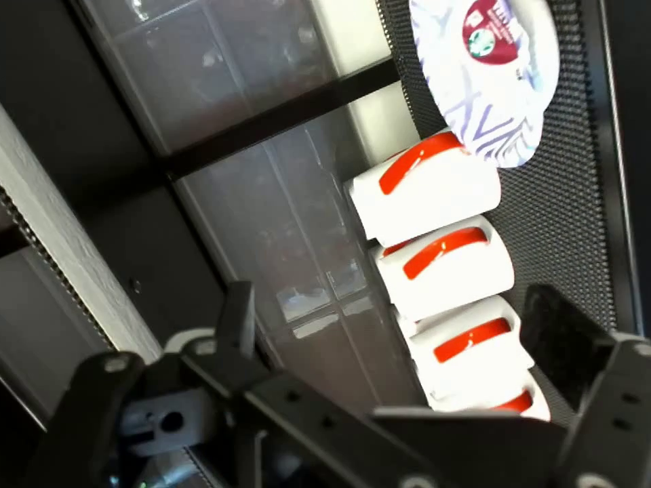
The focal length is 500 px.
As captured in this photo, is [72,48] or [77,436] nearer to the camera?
[77,436]

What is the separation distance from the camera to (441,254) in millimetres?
472

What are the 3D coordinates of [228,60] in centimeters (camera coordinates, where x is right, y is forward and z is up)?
(-10.3, 52.0, 19.4)

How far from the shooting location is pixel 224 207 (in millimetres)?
585

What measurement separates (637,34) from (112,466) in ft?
0.96

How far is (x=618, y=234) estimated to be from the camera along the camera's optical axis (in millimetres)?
315

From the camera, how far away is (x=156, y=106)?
523mm

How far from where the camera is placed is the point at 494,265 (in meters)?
0.48

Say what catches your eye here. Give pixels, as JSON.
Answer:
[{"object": "bowl", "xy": [482, 88]}]

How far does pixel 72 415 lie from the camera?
0.09 metres

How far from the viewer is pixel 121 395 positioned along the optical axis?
94 mm

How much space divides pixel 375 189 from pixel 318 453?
376 millimetres

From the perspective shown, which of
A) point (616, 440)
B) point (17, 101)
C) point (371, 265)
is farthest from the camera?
point (371, 265)

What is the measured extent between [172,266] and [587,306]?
34.2 centimetres

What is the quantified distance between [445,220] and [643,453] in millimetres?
391

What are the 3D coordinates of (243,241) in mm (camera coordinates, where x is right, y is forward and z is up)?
(-102, 608, 3)

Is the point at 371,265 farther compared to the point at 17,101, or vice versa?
the point at 371,265

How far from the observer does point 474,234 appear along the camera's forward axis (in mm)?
473
